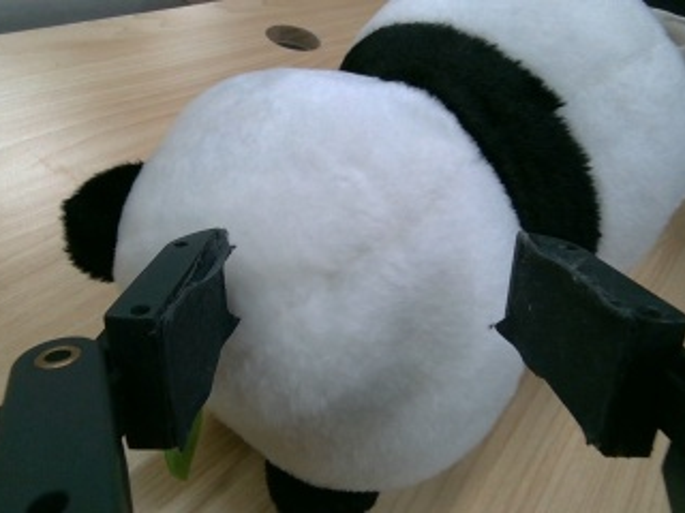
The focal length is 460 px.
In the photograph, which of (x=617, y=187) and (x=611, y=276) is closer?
(x=611, y=276)

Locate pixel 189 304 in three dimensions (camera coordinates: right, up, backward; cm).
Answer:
(-2.5, -0.8, -7.5)

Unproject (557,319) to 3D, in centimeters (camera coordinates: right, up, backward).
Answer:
(3.9, -1.2, -8.6)

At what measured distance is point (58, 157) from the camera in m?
0.239

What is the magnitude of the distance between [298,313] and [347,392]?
2.5cm

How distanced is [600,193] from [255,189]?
0.111 metres

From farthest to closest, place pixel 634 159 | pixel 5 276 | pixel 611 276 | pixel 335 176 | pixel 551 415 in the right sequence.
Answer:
1. pixel 551 415
2. pixel 5 276
3. pixel 634 159
4. pixel 335 176
5. pixel 611 276

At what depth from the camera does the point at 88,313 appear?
0.185 m

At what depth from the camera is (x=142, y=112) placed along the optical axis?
284 mm

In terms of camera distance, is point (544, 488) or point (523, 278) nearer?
point (523, 278)

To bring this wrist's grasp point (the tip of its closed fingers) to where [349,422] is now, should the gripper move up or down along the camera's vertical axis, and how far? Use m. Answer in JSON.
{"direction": "down", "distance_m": 0.039}

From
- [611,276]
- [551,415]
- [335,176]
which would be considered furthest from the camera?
[551,415]

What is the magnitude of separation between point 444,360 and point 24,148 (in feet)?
0.788

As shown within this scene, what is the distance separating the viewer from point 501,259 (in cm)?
13.4

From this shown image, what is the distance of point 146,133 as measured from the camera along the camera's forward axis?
0.270 metres

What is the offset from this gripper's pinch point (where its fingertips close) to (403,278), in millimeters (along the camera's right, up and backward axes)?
(11, 0, -10)

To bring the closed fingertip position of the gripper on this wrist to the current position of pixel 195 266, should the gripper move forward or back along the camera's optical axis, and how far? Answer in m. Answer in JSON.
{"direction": "back", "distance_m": 0.029}

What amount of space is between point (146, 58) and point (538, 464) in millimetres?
348

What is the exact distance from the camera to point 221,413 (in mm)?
136

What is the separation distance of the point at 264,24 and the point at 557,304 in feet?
1.353

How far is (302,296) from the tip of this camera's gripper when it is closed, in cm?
1.8

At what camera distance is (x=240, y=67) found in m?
0.354

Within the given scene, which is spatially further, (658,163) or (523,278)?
(658,163)

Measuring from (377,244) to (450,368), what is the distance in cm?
4.1

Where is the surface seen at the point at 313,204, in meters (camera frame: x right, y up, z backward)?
(-0.008, 0.014, -0.120)

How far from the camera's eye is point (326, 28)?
44.3cm

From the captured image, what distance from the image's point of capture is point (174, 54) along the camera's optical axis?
0.342 meters
